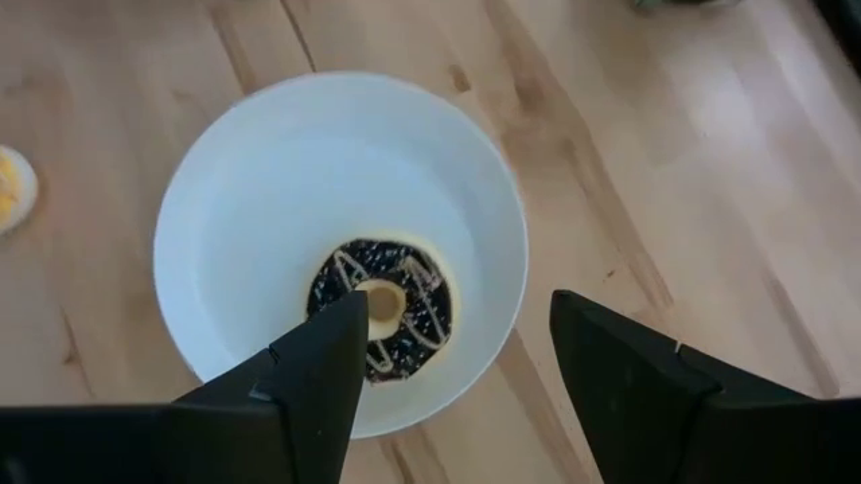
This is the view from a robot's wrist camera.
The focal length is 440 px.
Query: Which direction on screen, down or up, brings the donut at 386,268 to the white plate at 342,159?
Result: up
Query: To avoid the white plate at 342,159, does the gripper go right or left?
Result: right
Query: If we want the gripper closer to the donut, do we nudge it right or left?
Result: left
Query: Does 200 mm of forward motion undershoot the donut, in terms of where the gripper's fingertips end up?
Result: No
